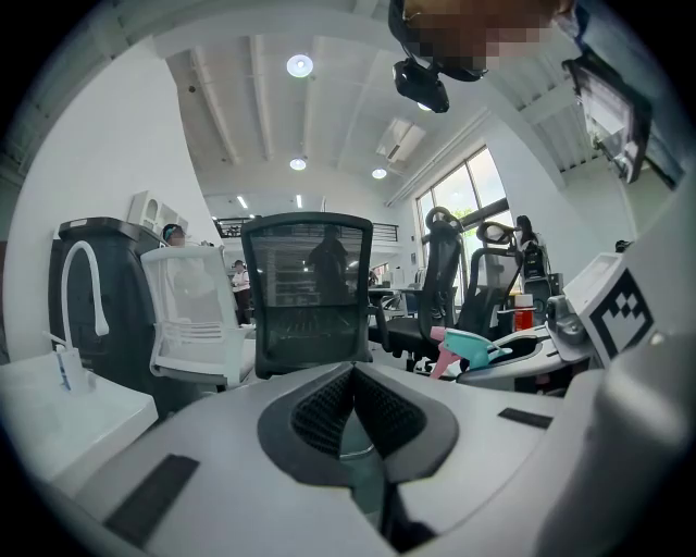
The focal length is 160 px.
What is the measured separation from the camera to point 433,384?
6.8 cm

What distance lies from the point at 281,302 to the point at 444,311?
79.5 cm

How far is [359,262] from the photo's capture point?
1.939ft

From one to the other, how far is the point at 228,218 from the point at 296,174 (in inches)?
131.78

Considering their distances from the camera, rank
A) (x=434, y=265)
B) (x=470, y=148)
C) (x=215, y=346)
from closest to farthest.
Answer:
(x=215, y=346) → (x=434, y=265) → (x=470, y=148)

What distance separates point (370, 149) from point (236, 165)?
4.776 metres

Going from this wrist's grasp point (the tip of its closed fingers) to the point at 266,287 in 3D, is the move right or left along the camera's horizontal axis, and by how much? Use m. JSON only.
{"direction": "left", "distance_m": 0.324}

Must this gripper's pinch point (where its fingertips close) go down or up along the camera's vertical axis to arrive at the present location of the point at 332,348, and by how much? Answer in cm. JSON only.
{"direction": "down", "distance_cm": 21.1}

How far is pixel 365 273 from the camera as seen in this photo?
2.003ft

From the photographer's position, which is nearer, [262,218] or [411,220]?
[262,218]

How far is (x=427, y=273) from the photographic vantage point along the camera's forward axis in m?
0.725

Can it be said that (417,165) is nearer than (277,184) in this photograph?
Yes

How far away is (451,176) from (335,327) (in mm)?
5532

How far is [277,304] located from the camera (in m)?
0.612

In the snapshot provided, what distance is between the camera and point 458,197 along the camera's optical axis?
3.869 meters

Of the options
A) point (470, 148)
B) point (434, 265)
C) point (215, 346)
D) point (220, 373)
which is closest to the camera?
point (220, 373)

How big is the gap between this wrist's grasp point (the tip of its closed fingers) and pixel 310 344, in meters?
0.562

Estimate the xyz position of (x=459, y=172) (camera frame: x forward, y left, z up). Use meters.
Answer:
(3.618, -3.080, 3.041)

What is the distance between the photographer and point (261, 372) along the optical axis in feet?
1.775

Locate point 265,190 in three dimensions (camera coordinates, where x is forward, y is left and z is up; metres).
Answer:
(5.052, 2.970, 3.188)

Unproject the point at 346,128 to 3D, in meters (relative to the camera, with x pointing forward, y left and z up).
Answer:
(3.870, 0.097, 4.524)

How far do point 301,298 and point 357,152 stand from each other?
5927mm

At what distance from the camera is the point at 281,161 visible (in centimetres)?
495.5

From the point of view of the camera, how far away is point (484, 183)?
3.005 meters

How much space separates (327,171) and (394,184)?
99.31 inches

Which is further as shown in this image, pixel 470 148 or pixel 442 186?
pixel 442 186

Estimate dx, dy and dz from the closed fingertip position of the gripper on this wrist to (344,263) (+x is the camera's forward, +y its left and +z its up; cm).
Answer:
(47.5, 2.7, 11.3)
